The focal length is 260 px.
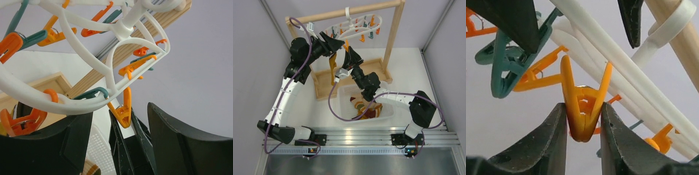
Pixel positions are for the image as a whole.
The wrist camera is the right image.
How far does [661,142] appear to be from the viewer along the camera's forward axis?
0.23 metres

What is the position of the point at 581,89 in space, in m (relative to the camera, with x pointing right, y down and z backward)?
(0.000, 0.001, -0.154)

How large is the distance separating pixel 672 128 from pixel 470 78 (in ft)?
1.47

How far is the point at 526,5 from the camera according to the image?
0.479ft

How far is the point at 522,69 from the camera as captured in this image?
0.558ft

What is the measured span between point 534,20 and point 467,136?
48.1cm

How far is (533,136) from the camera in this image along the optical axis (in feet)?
0.31

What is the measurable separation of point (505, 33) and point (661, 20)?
6.33 inches

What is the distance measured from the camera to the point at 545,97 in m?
0.57

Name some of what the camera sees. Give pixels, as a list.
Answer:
- hanger ring (597,37)

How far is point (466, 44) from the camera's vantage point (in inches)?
21.29

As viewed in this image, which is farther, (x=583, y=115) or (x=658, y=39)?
(x=658, y=39)

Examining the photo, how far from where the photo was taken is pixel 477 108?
0.56 m

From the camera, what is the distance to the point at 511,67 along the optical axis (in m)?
0.17

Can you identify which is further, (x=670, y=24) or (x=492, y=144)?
(x=492, y=144)

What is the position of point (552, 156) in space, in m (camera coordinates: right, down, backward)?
(-0.009, 0.020, -0.077)

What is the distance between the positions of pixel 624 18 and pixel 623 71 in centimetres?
5.8

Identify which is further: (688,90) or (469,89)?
(688,90)
